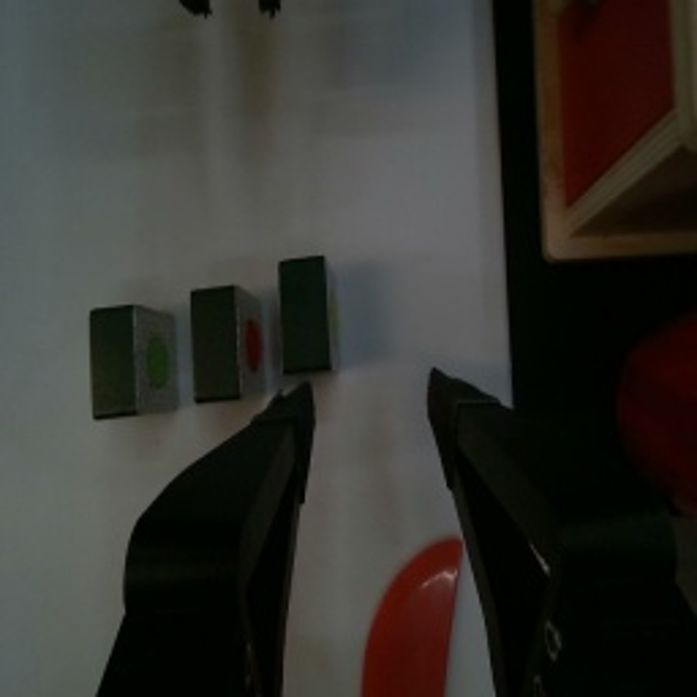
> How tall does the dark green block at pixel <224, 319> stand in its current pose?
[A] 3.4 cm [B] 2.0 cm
[A] 3.4 cm
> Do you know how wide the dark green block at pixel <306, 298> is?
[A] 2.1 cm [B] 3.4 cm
[A] 2.1 cm
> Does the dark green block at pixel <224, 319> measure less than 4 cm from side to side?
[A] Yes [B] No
[A] Yes
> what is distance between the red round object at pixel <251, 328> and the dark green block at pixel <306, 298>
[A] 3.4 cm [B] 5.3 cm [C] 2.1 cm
[A] 3.4 cm
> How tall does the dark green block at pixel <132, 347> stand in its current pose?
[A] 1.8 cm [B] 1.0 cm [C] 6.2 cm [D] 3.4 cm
[D] 3.4 cm
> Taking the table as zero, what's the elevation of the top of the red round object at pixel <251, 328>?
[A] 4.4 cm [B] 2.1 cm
[B] 2.1 cm
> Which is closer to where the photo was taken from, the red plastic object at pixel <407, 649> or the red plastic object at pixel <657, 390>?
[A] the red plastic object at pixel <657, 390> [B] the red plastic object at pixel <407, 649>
[A] the red plastic object at pixel <657, 390>
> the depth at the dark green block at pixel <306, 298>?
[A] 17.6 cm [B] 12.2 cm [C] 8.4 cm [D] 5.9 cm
[A] 17.6 cm
